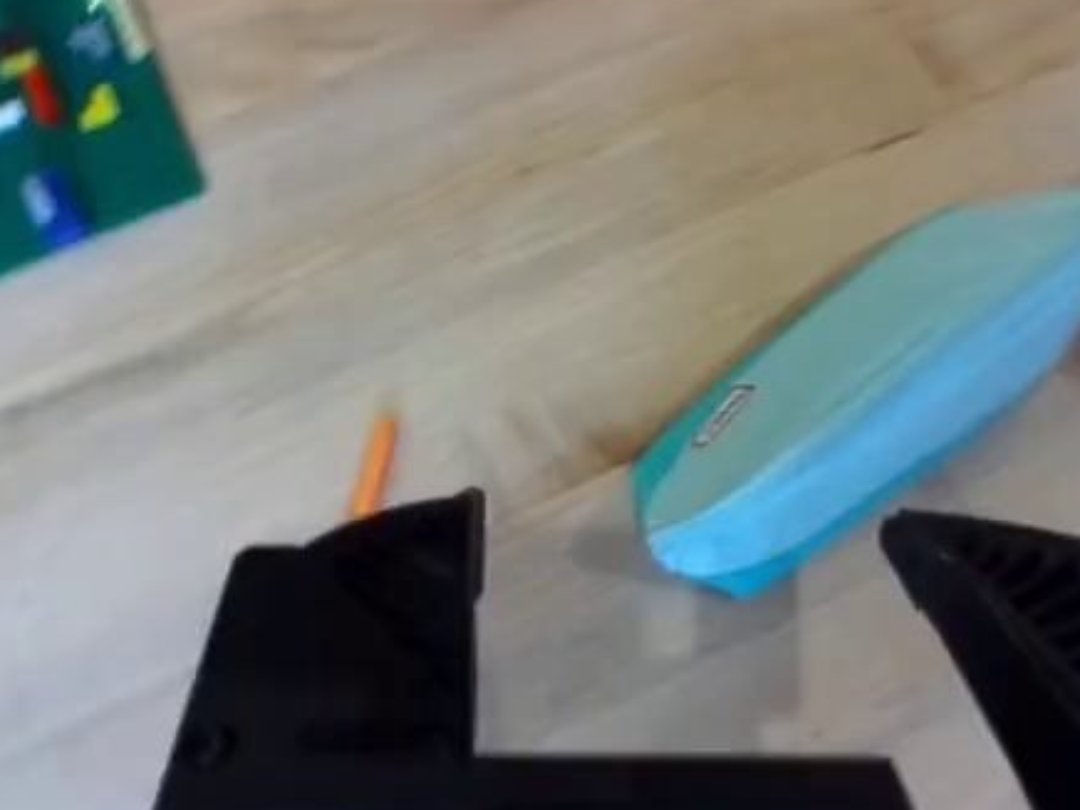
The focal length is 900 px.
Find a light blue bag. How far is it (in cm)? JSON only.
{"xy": [930, 340], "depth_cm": 32.5}
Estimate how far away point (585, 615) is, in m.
0.395
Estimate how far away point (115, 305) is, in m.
0.414
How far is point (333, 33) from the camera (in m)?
0.438
